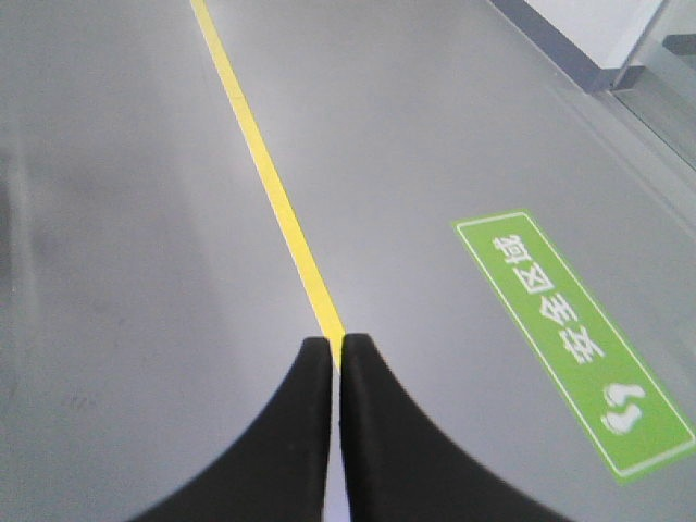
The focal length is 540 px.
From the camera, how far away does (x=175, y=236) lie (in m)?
1.257

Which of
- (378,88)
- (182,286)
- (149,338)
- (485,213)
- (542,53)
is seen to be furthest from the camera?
(542,53)

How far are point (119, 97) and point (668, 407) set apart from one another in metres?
1.667

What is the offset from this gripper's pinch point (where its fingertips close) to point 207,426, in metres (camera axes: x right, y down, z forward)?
(-0.240, 0.324, 0.886)

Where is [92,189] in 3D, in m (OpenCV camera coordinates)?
(-0.591, -0.116, 1.315)

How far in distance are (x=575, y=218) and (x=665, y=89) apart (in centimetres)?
85.3

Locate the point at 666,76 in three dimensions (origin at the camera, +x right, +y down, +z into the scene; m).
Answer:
(1.280, -0.623, 2.093)

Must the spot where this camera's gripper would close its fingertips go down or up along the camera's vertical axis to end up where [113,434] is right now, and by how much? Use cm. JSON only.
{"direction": "down", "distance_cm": 32.8}

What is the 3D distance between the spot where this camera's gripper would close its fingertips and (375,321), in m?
1.214

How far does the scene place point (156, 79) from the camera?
1792 mm

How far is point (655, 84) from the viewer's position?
216.2 centimetres

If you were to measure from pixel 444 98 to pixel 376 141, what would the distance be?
42.2cm

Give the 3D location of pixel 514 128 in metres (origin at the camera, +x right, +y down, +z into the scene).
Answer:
(0.659, -0.399, 1.983)

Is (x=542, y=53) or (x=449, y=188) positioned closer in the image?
(x=449, y=188)

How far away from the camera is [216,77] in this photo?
186.6 cm

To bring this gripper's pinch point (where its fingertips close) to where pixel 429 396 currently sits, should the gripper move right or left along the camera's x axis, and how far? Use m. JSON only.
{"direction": "right", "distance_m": 0.210}

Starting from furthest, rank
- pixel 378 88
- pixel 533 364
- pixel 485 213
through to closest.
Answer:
1. pixel 378 88
2. pixel 485 213
3. pixel 533 364

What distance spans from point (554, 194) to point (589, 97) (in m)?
0.729

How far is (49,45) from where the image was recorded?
165.6 centimetres

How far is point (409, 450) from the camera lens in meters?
0.074

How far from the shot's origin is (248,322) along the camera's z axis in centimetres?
115.1

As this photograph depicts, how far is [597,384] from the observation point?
4.319 ft

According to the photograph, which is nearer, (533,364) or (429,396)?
(429,396)

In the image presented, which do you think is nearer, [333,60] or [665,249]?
[665,249]

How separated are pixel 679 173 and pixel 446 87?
35.80 inches

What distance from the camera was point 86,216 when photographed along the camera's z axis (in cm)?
125.5

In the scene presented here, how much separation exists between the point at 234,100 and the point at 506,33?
1408mm
